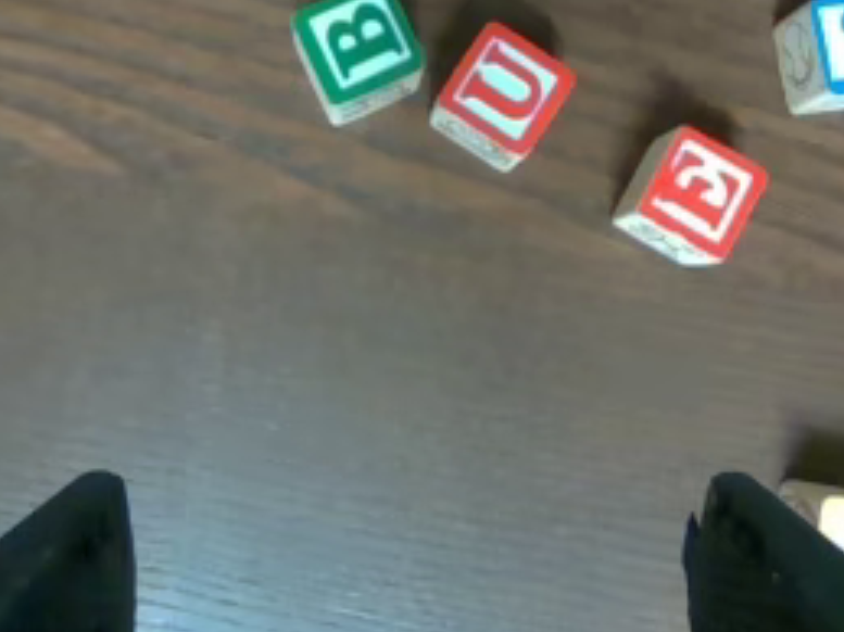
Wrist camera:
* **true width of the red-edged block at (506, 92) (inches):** 1.2
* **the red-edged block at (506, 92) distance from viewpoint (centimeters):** 30.1
